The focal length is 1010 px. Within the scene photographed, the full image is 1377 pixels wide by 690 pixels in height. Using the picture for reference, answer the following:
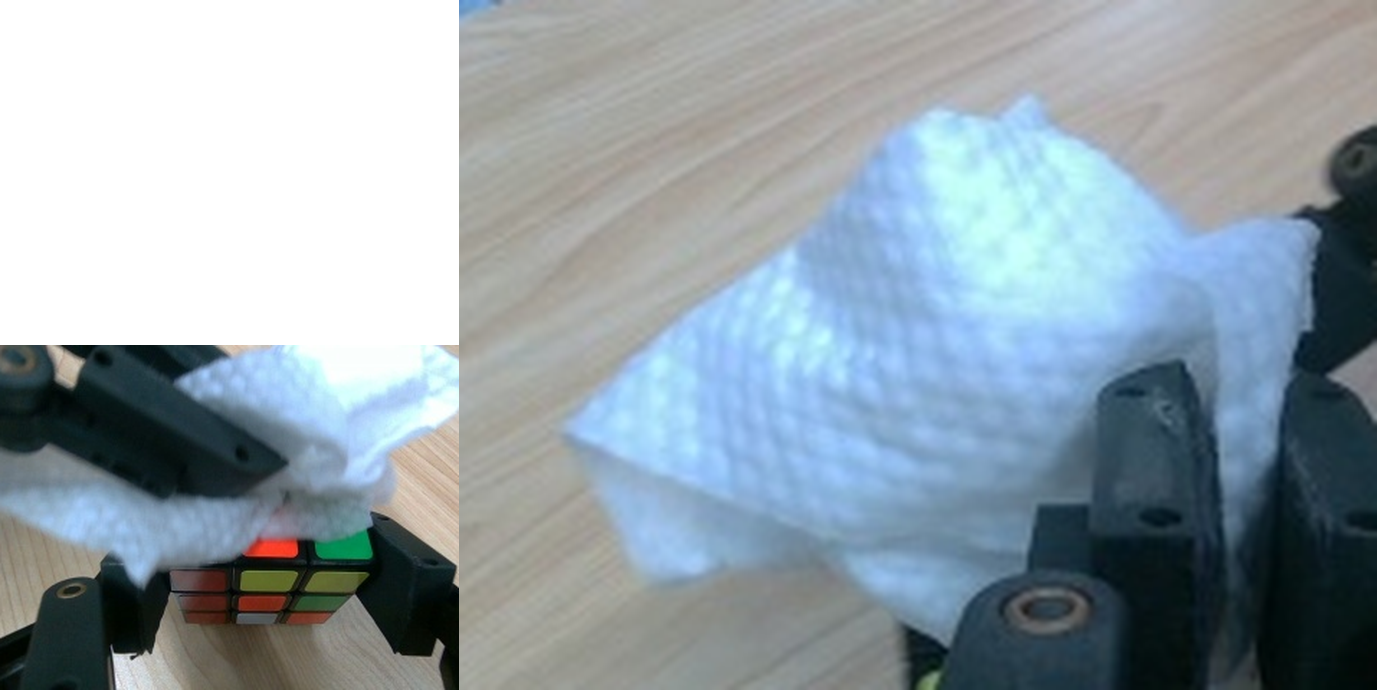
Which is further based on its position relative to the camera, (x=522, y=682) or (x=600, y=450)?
(x=522, y=682)

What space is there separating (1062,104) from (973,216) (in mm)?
189

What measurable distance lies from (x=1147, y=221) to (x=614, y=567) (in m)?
0.14

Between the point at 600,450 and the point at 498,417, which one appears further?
the point at 498,417

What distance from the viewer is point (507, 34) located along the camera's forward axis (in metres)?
0.35

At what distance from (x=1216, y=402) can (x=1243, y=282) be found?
0.040ft

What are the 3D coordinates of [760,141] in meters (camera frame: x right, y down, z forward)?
(-0.040, -0.054, 0.290)

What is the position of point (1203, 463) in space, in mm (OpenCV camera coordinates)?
(24, 10, 81)

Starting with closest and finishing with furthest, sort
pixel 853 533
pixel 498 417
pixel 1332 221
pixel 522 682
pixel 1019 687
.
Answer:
pixel 1019 687
pixel 853 533
pixel 1332 221
pixel 522 682
pixel 498 417

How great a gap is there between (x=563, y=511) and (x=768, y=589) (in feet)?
0.16

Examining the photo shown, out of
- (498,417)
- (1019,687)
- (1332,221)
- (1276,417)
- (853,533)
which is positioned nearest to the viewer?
(1019,687)

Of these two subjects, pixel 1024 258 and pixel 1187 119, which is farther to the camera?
pixel 1187 119

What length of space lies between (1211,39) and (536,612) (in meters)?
0.23

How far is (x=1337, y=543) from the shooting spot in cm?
6.8

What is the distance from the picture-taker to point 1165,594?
71 mm

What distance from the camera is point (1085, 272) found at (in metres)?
0.10

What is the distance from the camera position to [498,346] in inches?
9.97

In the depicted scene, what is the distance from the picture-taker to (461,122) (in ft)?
1.04

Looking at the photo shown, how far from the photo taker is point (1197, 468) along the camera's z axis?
0.258 feet

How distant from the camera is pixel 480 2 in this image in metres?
1.60

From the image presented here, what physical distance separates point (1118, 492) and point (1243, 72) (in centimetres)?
23.2

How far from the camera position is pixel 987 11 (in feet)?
1.04

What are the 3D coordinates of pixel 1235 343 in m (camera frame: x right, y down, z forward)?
(0.029, 0.000, 0.089)
